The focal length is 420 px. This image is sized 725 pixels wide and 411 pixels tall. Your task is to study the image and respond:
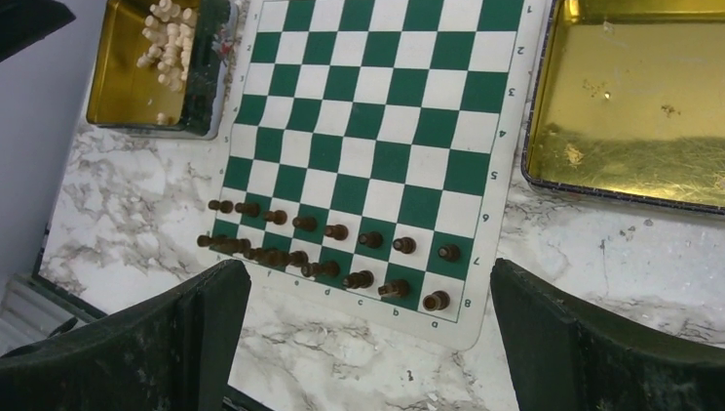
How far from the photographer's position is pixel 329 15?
457mm

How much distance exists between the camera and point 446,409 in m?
0.355

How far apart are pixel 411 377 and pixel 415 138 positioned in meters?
0.217

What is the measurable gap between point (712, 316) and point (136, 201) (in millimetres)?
616

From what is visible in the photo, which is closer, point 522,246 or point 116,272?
point 522,246

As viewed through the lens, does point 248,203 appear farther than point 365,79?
Yes

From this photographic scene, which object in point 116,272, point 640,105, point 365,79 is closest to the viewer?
point 640,105

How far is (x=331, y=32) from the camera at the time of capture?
0.453m

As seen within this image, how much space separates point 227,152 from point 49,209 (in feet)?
1.295

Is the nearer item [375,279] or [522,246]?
[522,246]

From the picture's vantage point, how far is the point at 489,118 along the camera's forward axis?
14.41 inches

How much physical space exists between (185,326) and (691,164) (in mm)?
344

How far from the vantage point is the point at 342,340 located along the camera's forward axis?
40.7cm

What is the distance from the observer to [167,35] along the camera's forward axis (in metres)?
0.546

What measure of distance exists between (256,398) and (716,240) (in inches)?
17.10

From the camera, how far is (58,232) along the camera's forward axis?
63.4 cm

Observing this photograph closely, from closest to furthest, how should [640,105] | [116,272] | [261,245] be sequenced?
[640,105] → [261,245] → [116,272]

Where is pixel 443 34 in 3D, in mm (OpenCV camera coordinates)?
(77, -160, 395)

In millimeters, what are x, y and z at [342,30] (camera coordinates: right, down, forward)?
(-20, -183, 447)

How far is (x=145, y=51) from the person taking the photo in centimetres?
58.3

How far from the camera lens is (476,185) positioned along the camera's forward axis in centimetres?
36.5

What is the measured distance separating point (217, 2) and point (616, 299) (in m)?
0.499

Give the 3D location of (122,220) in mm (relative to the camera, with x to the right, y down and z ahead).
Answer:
(-319, 20, 574)
